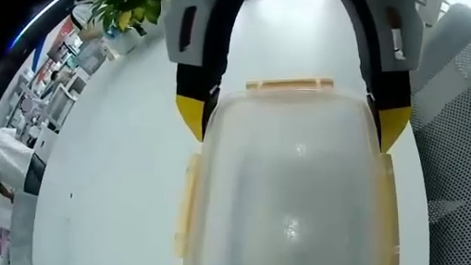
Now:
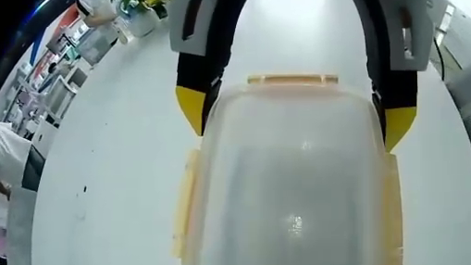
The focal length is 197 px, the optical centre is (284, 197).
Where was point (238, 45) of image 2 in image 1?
hidden
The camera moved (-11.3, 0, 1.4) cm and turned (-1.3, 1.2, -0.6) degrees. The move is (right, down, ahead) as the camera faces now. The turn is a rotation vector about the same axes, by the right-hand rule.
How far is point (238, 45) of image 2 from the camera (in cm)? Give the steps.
In image 1: hidden, so can't triangulate
Depth ~ 24.4 cm
